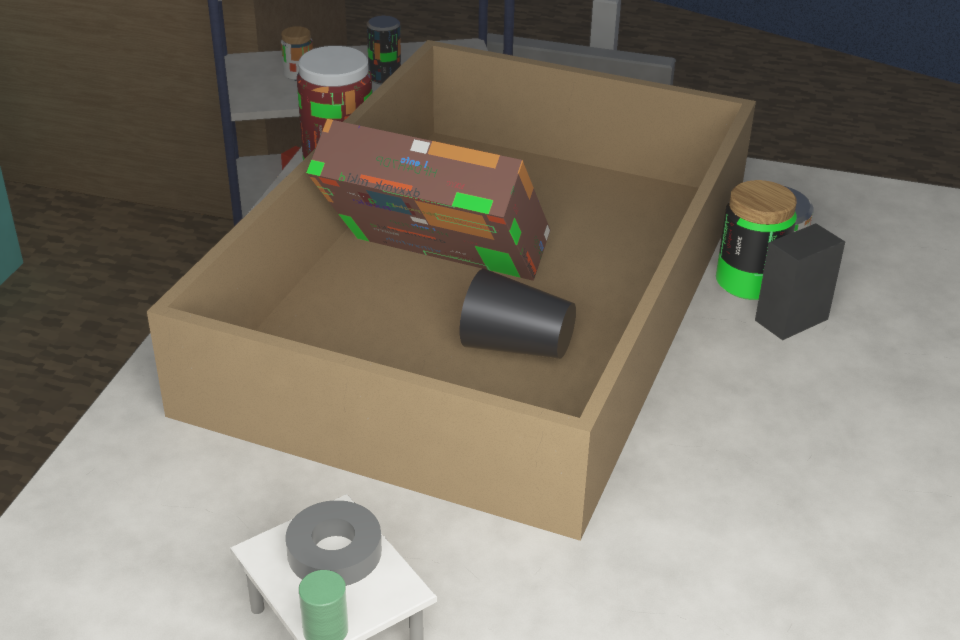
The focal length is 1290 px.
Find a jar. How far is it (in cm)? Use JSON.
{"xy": [752, 234], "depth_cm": 128.7}
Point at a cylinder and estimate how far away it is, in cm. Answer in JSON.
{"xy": [323, 606], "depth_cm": 86.5}
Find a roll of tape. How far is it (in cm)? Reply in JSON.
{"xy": [330, 525], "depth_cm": 96.8}
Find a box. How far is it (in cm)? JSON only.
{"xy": [432, 198], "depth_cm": 122.2}
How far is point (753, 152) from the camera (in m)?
3.413
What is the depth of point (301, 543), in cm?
94.3
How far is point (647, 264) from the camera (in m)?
1.384
